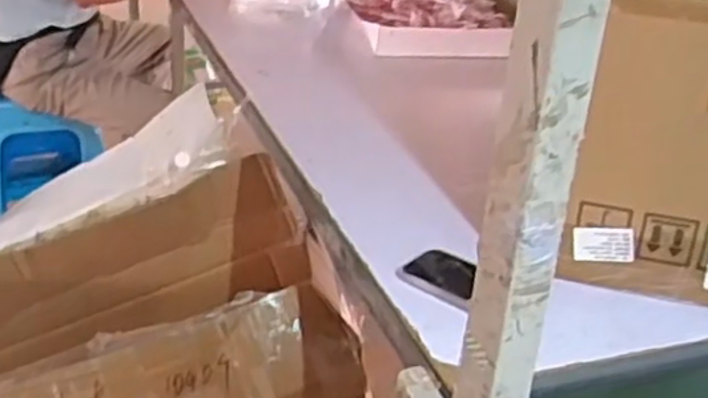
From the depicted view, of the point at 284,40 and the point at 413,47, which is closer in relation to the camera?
the point at 413,47

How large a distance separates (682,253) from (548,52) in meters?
0.541

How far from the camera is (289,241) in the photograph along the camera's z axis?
1.539 meters

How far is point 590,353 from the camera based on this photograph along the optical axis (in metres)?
0.882

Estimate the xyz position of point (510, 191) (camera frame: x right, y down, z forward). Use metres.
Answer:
(0.088, -0.005, 0.482)

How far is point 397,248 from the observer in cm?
97.4

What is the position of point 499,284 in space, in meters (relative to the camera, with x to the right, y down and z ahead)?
(0.087, 0.051, 0.513)

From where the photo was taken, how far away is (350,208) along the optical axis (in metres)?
1.053

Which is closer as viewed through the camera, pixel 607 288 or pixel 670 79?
pixel 670 79

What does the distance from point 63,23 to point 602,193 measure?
1.445m

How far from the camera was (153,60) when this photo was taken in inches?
94.35

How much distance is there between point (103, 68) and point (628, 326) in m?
1.386

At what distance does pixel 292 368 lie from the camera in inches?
45.46

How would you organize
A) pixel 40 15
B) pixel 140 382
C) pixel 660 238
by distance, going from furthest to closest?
1. pixel 40 15
2. pixel 140 382
3. pixel 660 238

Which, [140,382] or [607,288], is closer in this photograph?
[607,288]

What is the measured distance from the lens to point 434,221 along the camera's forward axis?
101.8 centimetres

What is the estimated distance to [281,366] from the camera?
1.156 m

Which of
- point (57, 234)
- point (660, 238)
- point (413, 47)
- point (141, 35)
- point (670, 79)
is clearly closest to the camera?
point (670, 79)

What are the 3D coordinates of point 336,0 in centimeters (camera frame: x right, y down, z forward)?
(-4.6, -48.4, 203.3)

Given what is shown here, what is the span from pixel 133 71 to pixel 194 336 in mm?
1431

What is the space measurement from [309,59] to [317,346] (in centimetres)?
87.8

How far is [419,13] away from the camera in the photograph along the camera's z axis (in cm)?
172.7

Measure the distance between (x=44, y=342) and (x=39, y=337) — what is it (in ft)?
0.051
